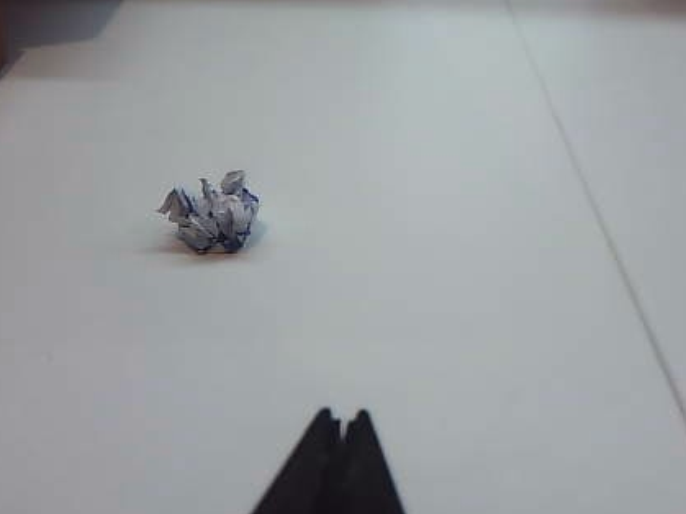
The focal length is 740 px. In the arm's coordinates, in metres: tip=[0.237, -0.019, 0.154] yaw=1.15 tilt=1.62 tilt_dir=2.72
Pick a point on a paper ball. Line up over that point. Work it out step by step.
Paper ball: at (210, 215)
Spot straight below the gripper: below the picture
Error right in the picture ≈ -0.081 m
Error up in the picture ≈ 0.215 m
Picture right, in the arm's axes = (cos(yaw), sin(yaw)) = (cos(1.15), sin(1.15)) = (0.408, 0.913)
Picture up, in the arm's axes = (-sin(yaw), cos(yaw)) = (-0.913, 0.408)
Move = error right × picture right + error up × picture up = -0.081 × (0.408, 0.913) + 0.215 × (-0.913, 0.408) = (-0.229, 0.014) m
New position = tip + move = (0.237, -0.019) + (-0.229, 0.014) = (0.008, -0.005) m
Distance to move = √((-0.229)² + 0.014²) = 0.229 m
Already lined up (within 0.02 m)? 0.229 ≥ 0.02, so no
